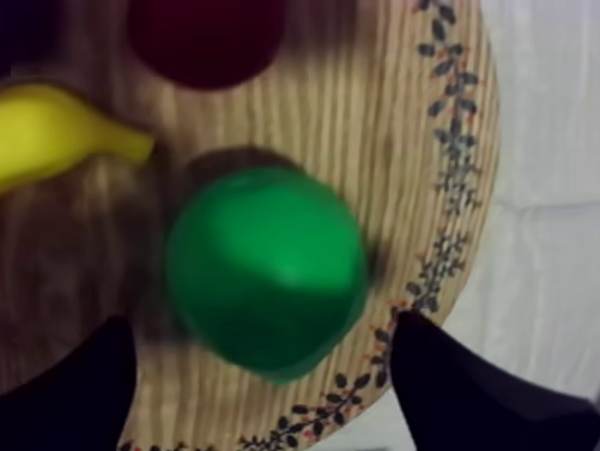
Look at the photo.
depth from camera for the small red fruit at pixel (204,37)
(Unit: millimetres) Number only.

127

How far back from the lens is pixel (49,275)? (Unit: millimetres) Number only.

174

Please tell me the depth of pixel (168,353) as seen from the camera. (Unit: millimetres) Number only.

196

Given pixel (369,35) and pixel (321,301), return the one closer to the camera.

pixel (321,301)

I want to know how far pixel (423,182) is from the camera. (Unit: millimetres) Number only.

195

depth of pixel (442,146)
(Unit: millimetres) Number only.

191

